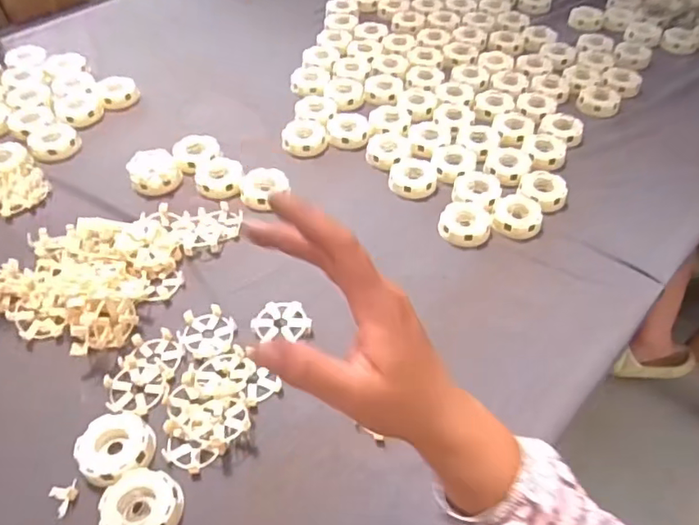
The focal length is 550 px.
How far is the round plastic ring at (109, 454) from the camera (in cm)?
52.4
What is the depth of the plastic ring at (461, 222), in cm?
72.8
